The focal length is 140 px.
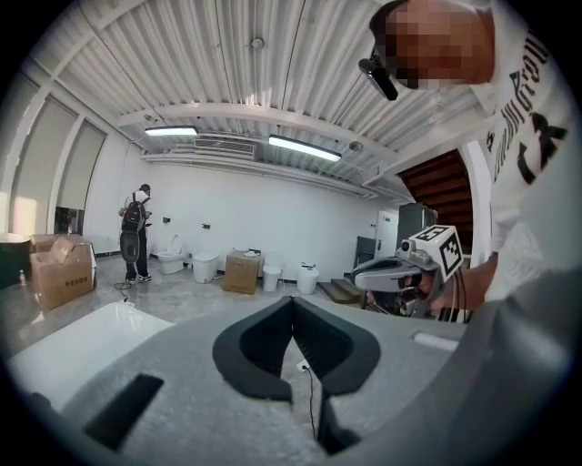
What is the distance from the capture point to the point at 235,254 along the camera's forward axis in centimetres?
252.2

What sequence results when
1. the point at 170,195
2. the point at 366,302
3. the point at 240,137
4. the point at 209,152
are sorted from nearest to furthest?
the point at 366,302 < the point at 240,137 < the point at 209,152 < the point at 170,195

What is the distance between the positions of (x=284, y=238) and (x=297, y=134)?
2.239 meters

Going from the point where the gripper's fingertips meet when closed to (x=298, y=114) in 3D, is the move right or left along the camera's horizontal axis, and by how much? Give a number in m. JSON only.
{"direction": "right", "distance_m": 0.099}

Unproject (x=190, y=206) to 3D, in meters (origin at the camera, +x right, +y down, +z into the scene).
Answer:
(-2.446, -0.602, 2.881)

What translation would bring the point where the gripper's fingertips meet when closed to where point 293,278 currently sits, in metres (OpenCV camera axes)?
(0.040, 1.125, 3.216)

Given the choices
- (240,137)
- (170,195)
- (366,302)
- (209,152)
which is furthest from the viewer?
(170,195)

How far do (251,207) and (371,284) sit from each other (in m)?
3.220

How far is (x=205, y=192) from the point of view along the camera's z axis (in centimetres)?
295.2

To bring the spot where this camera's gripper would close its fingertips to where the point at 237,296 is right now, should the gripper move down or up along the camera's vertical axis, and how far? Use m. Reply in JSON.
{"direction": "down", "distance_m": 1.081}

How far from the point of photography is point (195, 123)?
1838mm

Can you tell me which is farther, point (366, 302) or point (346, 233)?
point (346, 233)

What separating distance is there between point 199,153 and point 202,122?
2.554 feet

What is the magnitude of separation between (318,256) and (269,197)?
6.248 ft

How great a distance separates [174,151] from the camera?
2397mm

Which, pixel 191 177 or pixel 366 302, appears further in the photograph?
pixel 191 177

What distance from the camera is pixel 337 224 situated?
11.658 feet

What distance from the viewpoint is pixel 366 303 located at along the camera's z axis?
1777 millimetres

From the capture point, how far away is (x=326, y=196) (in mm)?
3502

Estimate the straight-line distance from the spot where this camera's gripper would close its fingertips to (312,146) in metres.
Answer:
2.292

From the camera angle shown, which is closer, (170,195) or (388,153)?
(388,153)

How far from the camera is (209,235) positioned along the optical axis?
9.705 ft

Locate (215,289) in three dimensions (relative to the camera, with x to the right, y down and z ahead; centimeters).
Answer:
(-135.8, 106.5, 219.0)

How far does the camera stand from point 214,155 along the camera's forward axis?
2.548 meters

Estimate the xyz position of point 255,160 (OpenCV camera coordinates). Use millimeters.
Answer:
(-795, -1544, 2777)

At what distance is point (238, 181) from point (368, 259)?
3997 mm

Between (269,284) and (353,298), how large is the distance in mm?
1720
